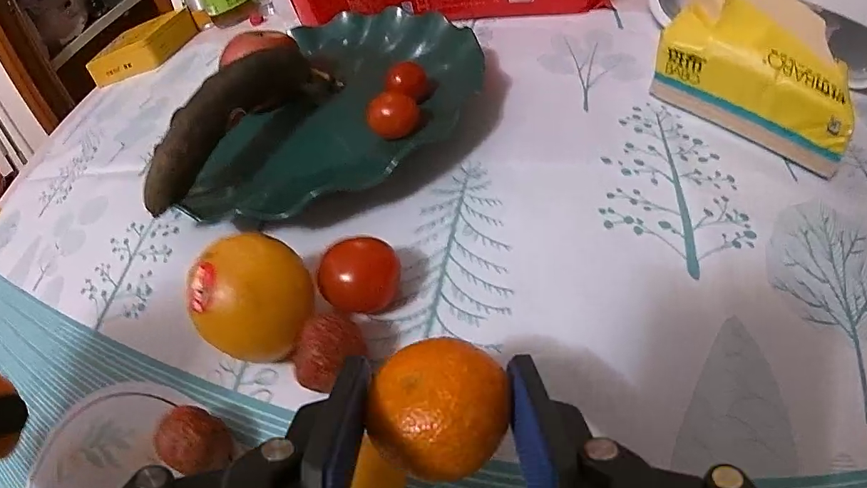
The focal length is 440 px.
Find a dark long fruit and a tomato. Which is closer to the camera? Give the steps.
Dark long fruit: at (215, 125), depth ≈ 22.4 cm
Tomato: at (358, 275), depth ≈ 17.2 cm
Compare the depths: 17.2 < 22.4
Closer to the camera: tomato
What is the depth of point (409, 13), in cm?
32.3
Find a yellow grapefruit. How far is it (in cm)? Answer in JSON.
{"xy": [250, 297], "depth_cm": 14.9}
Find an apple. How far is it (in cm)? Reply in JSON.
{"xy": [246, 46], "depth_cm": 26.6}
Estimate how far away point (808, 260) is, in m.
0.162
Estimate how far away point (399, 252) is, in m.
0.207
